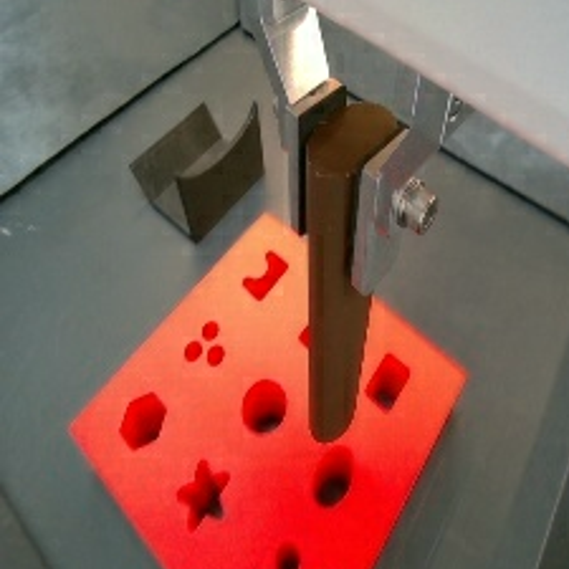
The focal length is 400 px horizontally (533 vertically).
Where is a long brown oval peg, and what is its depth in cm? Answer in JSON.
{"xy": [337, 150], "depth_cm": 12.4}
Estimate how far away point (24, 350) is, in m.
0.40
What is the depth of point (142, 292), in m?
0.43
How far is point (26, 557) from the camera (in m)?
0.30
